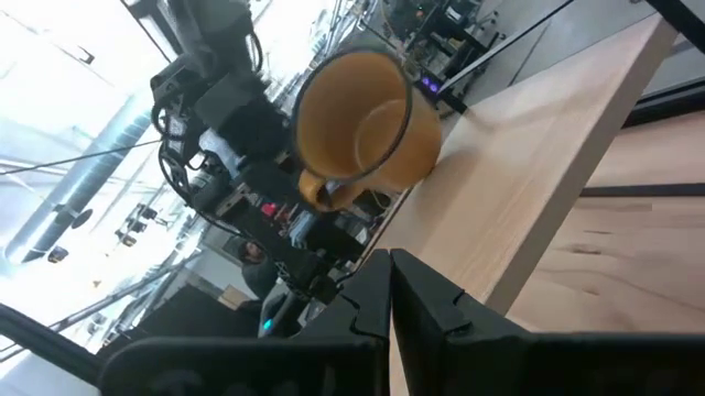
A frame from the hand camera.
* **pixel [650, 303] camera depth:** 24 cm.
* **pixel [53, 183] z-depth:** 337 cm.
* **distance from pixel [658, 232] to pixel [53, 183]:** 438 cm.
* **camera-nearest of pixel [658, 232] and pixel [125, 114]:** Pixel [658, 232].
* **farther from camera (pixel [112, 318] vs pixel [393, 261]):** Pixel [112, 318].
